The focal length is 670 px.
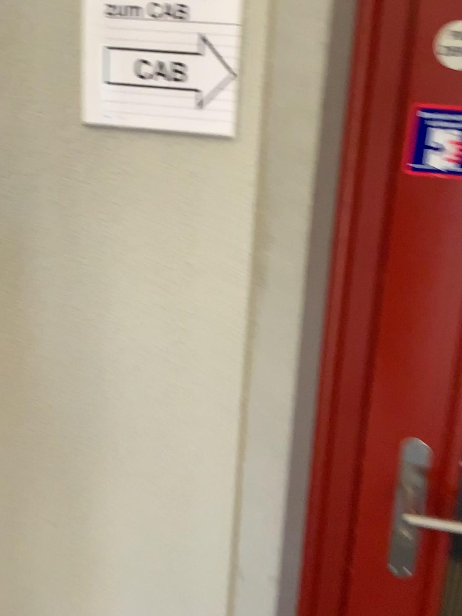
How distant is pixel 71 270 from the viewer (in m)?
0.99

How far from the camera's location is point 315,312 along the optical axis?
0.93 metres

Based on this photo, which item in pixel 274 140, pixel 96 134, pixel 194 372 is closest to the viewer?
pixel 274 140

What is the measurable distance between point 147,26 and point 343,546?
0.83 m

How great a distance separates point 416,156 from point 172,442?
546mm

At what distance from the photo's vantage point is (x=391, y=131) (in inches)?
35.0

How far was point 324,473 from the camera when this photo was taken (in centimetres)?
105

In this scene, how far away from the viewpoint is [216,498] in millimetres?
1042

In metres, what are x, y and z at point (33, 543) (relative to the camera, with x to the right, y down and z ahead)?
(-0.33, 0.39, 1.15)

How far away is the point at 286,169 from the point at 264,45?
0.51 feet

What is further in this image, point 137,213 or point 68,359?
point 68,359

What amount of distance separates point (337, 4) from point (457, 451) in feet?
2.06

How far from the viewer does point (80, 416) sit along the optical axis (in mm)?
1059

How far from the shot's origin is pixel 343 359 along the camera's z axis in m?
1.02

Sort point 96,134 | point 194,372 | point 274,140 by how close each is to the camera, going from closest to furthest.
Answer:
1. point 274,140
2. point 96,134
3. point 194,372

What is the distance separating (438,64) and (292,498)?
25.5 inches

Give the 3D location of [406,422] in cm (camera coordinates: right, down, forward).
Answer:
(26, 17, 100)

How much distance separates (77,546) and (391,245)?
2.30 feet

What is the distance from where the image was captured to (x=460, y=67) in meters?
0.83

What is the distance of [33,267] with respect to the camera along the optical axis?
1003 mm

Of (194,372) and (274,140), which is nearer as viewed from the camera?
(274,140)

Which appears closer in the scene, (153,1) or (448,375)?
(153,1)

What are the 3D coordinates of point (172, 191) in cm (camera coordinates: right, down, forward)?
(-8, -16, 92)
